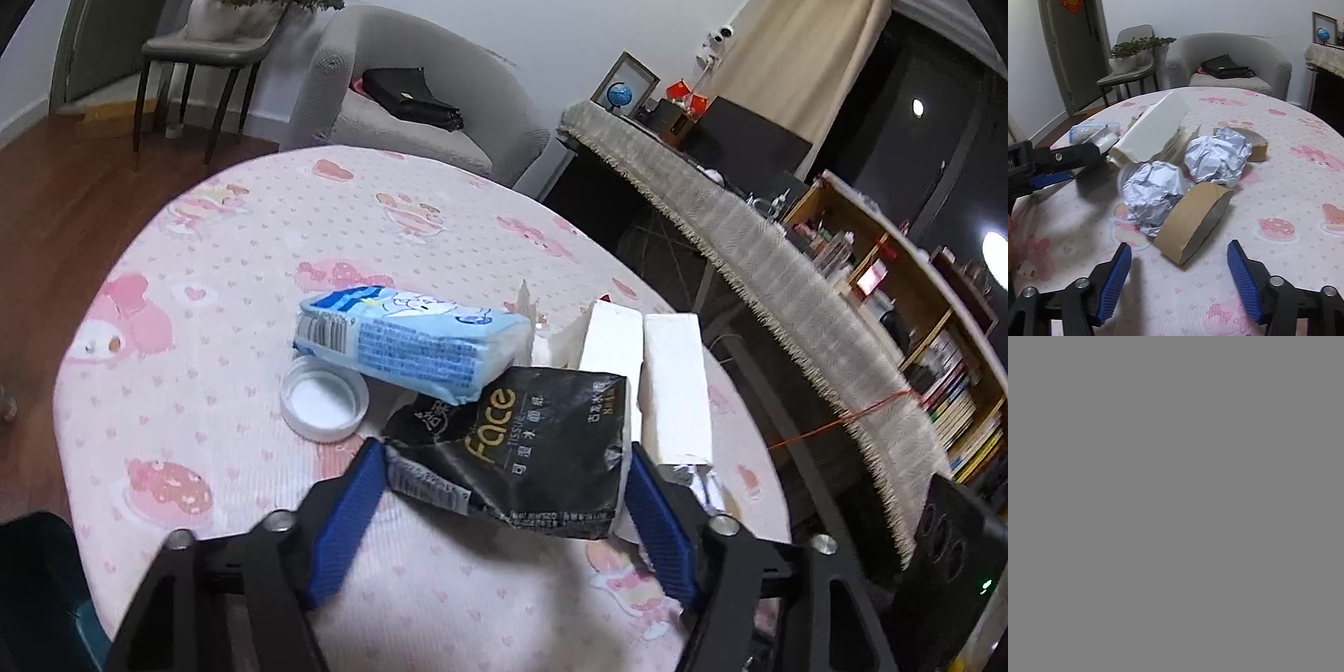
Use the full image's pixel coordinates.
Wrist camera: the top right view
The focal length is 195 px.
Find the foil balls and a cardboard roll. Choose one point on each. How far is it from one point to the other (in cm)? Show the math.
Foil balls: at (1154, 195), depth ≈ 12.0 cm
Cardboard roll: at (1193, 224), depth ≈ 11.2 cm
Gap in the image plane ≈ 2.9 cm
Depth gap = 12.0 - 11.2 = 0.8 cm
Total distance = √(gap in the image plane² + depth gap²) = √(2.9² + 0.8²) = 3.0 cm
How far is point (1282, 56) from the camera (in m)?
0.76
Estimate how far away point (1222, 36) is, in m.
1.06
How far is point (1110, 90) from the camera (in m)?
2.52
